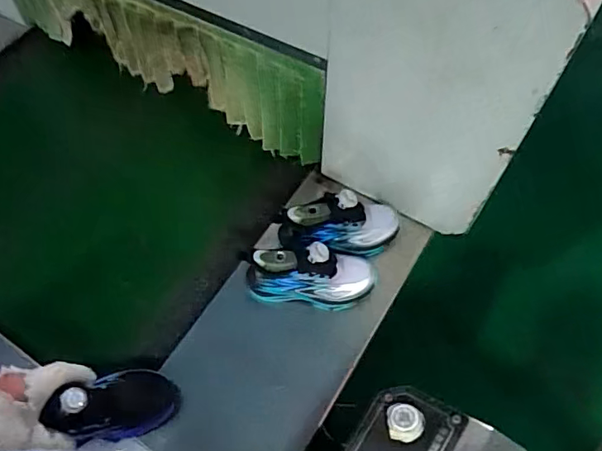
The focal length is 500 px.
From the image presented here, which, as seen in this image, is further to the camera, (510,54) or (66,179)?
(66,179)

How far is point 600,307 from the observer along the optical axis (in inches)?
59.29

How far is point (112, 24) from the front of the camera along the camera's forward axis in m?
0.92

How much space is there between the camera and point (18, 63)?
44.14 inches

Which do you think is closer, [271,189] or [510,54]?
[510,54]

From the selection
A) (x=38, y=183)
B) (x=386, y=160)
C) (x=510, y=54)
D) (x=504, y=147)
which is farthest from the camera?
(x=38, y=183)

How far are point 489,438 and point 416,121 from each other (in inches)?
15.53

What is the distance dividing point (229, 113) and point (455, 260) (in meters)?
0.59

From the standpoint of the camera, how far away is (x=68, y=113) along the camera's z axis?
110.0 cm

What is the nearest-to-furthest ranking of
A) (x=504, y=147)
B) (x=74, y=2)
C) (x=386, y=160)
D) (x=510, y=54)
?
(x=510, y=54) → (x=504, y=147) → (x=386, y=160) → (x=74, y=2)

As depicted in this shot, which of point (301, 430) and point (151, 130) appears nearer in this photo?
point (301, 430)

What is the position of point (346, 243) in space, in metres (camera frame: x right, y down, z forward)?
(0.071, 0.028, 0.797)

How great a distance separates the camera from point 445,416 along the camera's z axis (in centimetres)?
55.4

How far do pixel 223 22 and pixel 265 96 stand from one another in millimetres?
134

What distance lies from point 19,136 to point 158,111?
371 millimetres

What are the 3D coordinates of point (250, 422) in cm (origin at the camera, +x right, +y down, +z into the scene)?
(-7.2, 28.1, 70.6)

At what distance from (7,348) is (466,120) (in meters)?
0.75

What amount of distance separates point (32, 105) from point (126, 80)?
0.859 ft

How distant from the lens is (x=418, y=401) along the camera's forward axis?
1.886ft

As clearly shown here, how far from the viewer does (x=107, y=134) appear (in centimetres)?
108.8

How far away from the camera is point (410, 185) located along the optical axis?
0.80m

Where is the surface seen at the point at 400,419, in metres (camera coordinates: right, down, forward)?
(0.108, 0.212, 0.552)

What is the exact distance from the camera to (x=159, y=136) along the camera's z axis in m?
1.04
